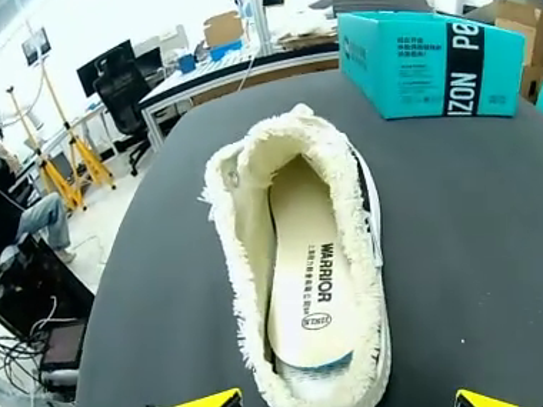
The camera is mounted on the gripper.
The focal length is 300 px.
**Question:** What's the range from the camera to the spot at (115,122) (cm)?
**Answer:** 244.0 cm

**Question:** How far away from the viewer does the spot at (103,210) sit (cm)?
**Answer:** 236.0 cm

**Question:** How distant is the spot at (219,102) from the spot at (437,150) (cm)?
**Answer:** 49.5 cm

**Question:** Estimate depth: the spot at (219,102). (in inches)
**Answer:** 25.8 in

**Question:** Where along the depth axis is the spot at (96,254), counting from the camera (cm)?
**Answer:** 188.5 cm

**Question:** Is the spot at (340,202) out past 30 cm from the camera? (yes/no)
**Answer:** No

